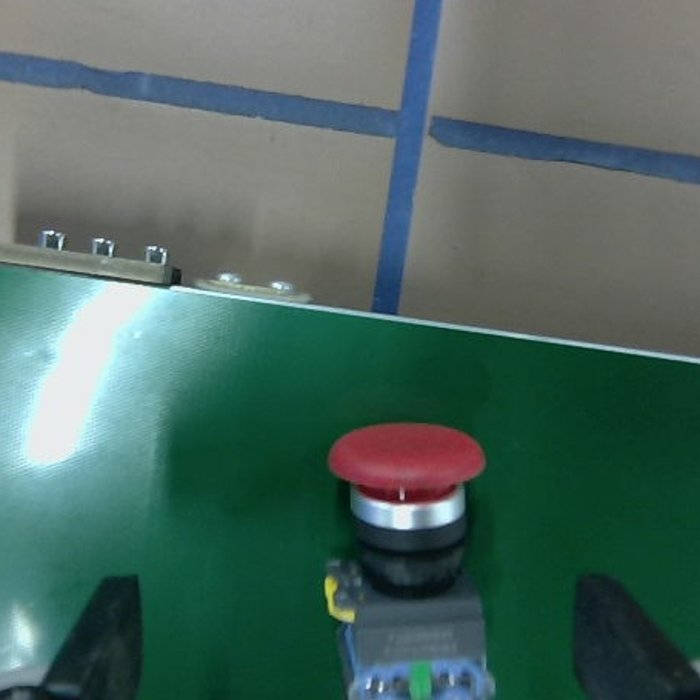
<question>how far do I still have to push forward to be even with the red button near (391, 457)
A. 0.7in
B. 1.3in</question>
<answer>B</answer>
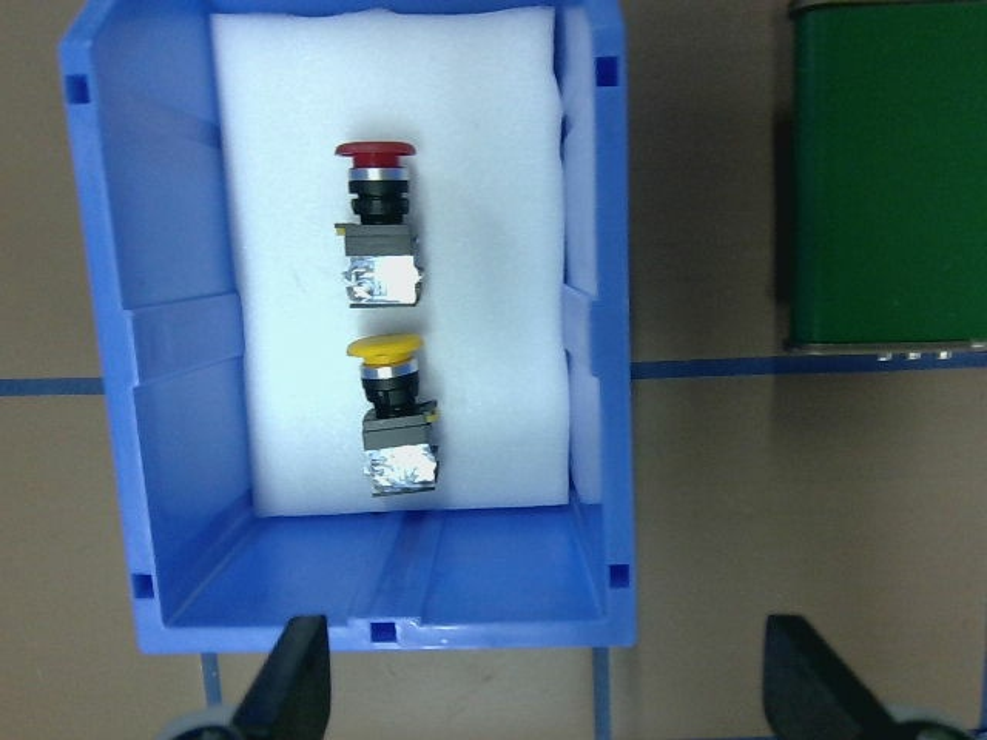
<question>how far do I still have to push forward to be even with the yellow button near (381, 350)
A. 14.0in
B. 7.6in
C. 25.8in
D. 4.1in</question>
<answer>B</answer>
